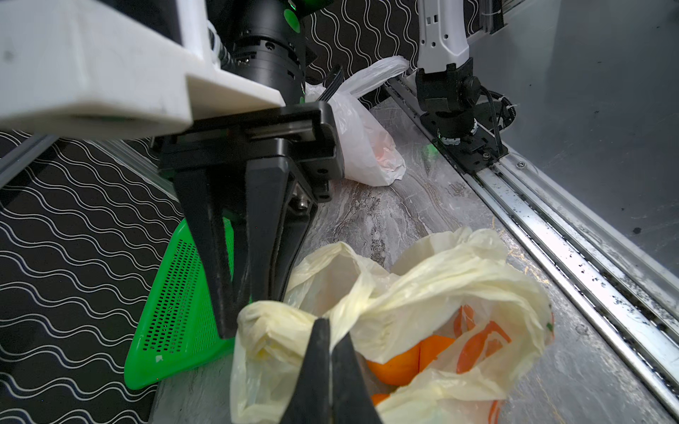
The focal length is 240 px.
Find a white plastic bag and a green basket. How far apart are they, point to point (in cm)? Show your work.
White plastic bag: pixel (451, 276), depth ≈ 11.2 cm
Green basket: pixel (178, 342), depth ≈ 49.6 cm
Gap across the image ≈ 45.3 cm
Depth gap = 49.6 - 11.2 = 38.4 cm
Distance = sqrt(gap across the image^2 + depth gap^2) = sqrt(45.3^2 + 38.4^2) = 59.4 cm
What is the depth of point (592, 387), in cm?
23.2
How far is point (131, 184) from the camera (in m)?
0.684
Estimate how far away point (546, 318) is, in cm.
12.2
